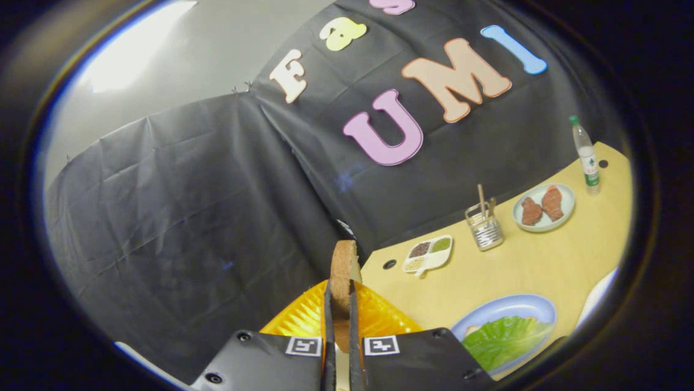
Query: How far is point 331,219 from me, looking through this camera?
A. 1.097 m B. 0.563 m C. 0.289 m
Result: A.
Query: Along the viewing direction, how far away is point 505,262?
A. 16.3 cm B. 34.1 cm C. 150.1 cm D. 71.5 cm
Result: B.
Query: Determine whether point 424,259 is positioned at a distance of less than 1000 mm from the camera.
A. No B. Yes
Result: B.
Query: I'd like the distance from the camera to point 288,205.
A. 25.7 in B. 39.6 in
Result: B.
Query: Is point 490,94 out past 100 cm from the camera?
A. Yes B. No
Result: B.
